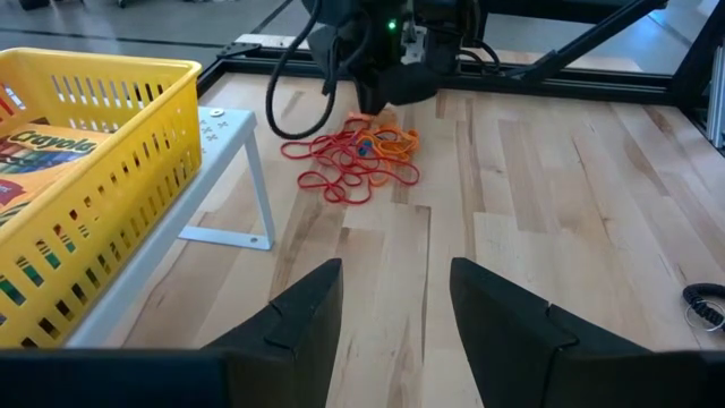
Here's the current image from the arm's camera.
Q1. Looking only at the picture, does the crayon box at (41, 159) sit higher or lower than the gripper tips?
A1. higher

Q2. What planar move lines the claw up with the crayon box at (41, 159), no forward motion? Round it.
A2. 6 inches left; 1 inch up

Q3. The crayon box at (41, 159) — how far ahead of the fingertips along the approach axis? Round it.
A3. approximately 2 inches

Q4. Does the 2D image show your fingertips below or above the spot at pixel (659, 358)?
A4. above

